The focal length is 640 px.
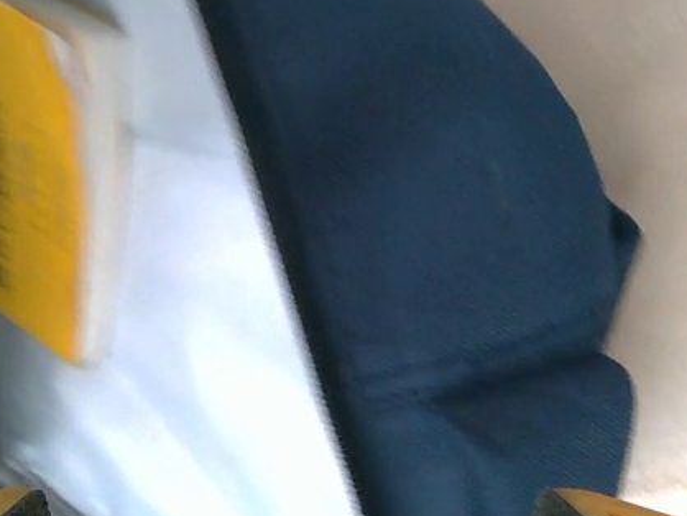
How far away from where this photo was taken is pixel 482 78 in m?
0.156

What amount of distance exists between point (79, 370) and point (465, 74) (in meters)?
0.198

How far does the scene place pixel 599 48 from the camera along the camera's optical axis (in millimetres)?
181

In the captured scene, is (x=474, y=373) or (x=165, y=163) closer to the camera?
(x=474, y=373)

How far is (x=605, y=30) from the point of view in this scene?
0.179 m

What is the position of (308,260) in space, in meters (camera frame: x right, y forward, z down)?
(-0.008, 0.147, 0.001)

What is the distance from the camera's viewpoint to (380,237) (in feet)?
0.494

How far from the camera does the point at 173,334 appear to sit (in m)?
0.237

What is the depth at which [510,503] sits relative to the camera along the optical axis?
149mm

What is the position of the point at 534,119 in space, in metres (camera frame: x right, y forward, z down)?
(0.045, 0.159, -0.033)

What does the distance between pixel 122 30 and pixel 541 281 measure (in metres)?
0.153

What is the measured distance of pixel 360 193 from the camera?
0.150 metres

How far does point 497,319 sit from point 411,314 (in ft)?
0.069

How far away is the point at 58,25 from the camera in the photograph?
204 mm

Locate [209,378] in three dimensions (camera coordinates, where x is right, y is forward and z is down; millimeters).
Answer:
(-50, 235, 45)

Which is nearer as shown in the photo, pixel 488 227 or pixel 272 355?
pixel 488 227

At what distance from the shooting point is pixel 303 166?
0.149 metres

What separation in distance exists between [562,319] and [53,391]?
21.9cm

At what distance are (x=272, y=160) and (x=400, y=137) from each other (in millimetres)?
30

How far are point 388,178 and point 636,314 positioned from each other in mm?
88

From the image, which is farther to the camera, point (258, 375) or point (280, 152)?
point (258, 375)
